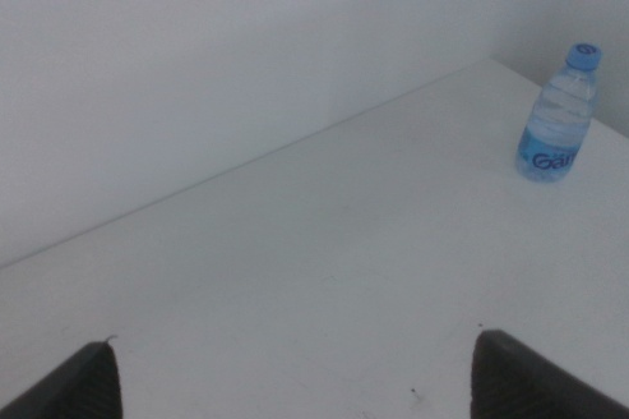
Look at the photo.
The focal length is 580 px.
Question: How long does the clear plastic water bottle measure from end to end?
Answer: 0.161 m

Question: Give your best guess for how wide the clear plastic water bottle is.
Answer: 0.062 m

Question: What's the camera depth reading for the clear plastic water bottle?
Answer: 0.631 m

